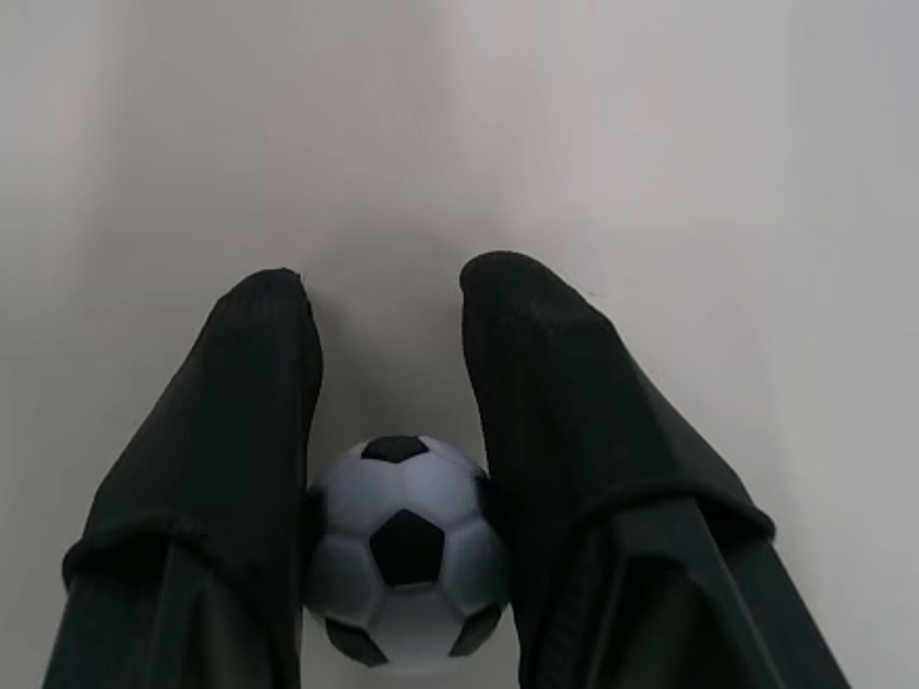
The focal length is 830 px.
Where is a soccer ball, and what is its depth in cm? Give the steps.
Pixel: (406, 548)
Endpoints: (406, 437), (406, 673)
Size in the image = 673 - 437 = 236 px
Actual size ~ 2.0 cm
Distance from the camera = focal length * actual size / size in the image = 830 * 2.0 / 236 = 7.0 cm
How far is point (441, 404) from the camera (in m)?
0.101
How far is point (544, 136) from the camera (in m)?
0.117
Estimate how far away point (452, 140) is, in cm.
11.6
